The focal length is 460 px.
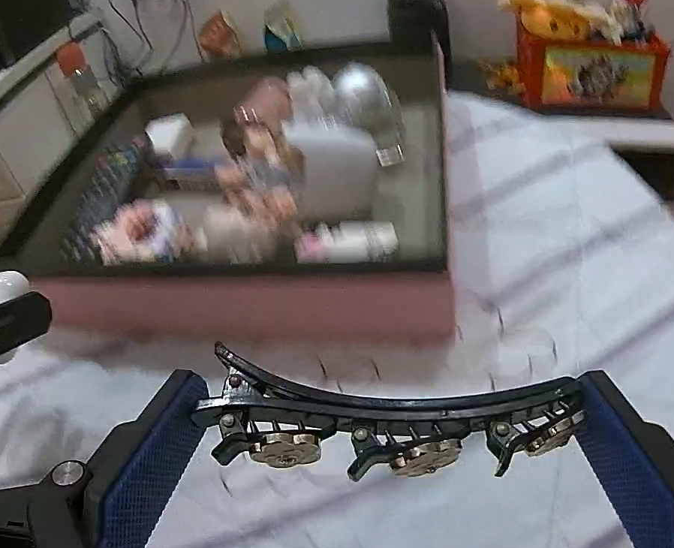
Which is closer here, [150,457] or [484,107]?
[150,457]

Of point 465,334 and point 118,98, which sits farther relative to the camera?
point 118,98

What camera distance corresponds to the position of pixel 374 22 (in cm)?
101.9

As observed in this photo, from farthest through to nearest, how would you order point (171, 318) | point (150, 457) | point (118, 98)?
point (118, 98) → point (171, 318) → point (150, 457)

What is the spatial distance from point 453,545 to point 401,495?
0.096ft

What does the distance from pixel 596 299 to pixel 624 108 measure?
0.87 m

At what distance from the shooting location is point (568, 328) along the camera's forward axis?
196mm

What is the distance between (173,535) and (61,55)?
1.12 metres

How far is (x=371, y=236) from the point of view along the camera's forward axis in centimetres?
22.0

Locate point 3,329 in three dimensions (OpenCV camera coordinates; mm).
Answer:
(-129, 23, 144)

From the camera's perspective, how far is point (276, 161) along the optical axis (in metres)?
0.24

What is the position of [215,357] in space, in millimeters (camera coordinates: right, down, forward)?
(-62, 43, 228)

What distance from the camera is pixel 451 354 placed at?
7.99 inches

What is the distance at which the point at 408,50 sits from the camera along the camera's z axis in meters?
0.33

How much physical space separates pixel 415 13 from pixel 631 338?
0.88m

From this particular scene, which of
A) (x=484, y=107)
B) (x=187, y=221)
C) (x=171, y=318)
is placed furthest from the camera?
(x=484, y=107)

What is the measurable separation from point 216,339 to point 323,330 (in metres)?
0.06

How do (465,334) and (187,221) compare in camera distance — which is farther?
(187,221)

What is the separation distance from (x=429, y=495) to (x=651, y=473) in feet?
0.37

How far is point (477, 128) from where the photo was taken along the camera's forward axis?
1.029 ft

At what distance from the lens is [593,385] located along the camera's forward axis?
9.4cm

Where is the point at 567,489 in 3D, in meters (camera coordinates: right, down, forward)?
(0.087, 0.086, 0.150)

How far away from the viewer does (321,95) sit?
0.30 meters
